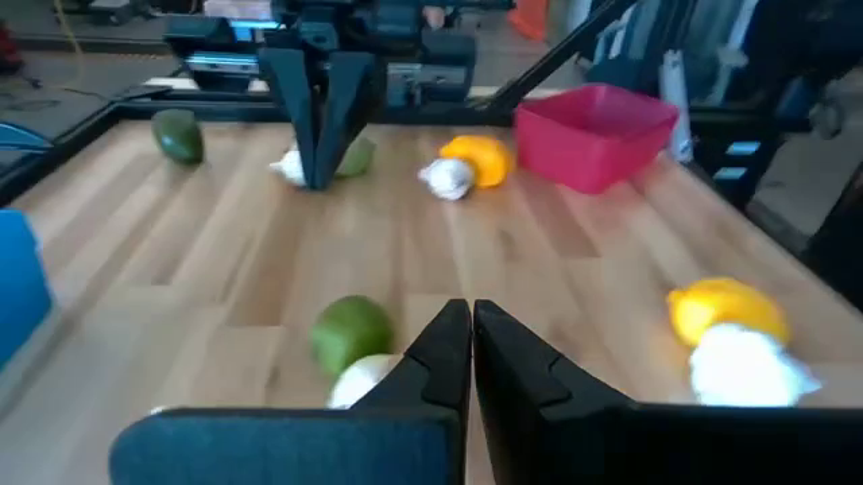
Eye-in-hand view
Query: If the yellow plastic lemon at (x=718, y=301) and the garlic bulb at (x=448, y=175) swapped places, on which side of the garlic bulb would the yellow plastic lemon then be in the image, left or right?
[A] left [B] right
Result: A
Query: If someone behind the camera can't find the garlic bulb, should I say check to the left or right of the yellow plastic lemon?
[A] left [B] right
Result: A
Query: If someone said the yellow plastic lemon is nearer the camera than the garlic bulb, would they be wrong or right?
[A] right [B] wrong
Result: A
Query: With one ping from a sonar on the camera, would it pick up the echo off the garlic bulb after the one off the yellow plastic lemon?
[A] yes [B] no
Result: A
